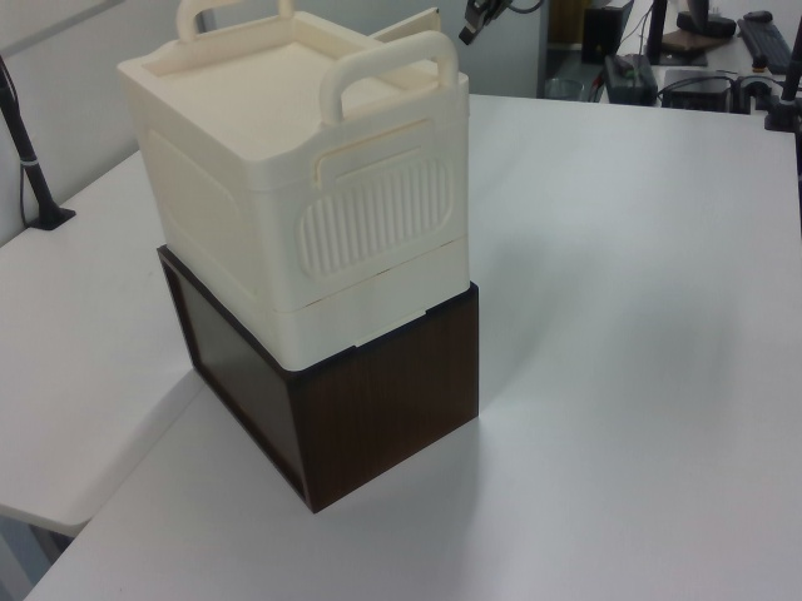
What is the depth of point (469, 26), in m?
1.159
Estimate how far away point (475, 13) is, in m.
1.093
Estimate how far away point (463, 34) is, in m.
1.171
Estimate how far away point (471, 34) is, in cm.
116.6
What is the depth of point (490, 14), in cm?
112.5
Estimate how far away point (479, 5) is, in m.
1.083
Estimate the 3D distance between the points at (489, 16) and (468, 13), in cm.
3.6
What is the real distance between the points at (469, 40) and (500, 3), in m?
0.088
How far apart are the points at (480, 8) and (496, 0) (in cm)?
3.2
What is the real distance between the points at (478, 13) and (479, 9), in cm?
0.6
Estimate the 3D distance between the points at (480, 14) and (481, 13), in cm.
0.3
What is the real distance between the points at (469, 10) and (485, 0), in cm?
3.0
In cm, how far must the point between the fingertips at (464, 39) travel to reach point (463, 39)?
1.3
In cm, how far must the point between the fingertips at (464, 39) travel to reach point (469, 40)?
1.4
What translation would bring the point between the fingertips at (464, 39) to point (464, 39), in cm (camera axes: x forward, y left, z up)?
-1.5, 0.1, -0.5
